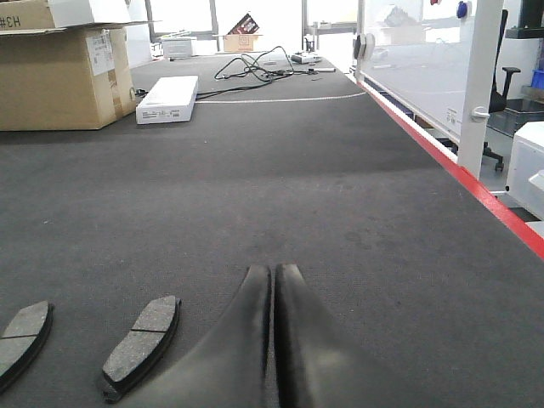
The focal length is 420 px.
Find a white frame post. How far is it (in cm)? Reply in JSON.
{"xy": [477, 84], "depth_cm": 70.6}
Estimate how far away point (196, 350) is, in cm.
8.0
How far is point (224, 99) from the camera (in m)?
1.463
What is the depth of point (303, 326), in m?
0.089
